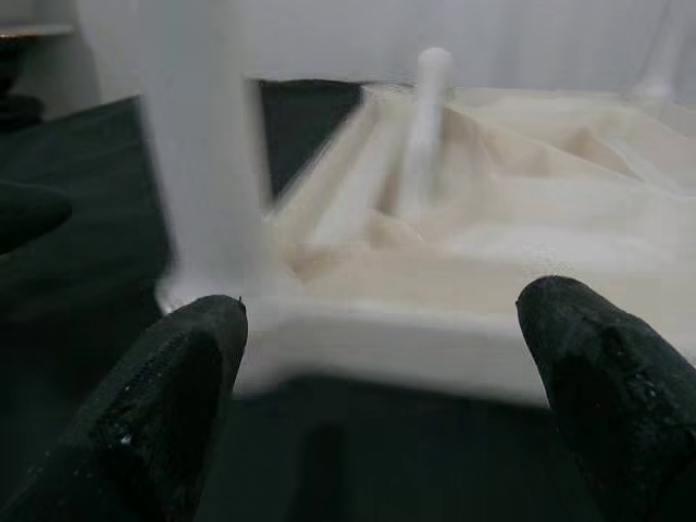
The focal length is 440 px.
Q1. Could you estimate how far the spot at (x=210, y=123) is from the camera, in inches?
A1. The camera is 5.6 inches from the spot at (x=210, y=123).

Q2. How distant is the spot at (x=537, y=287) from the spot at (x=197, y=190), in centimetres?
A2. Close to 11.4 centimetres.

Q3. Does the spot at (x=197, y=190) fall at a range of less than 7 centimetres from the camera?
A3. No

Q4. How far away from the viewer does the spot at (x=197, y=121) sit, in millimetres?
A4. Somewhere near 142 millimetres.

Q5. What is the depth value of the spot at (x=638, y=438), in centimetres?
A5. Depth: 6.3 centimetres.

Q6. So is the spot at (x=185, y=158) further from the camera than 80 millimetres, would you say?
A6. Yes

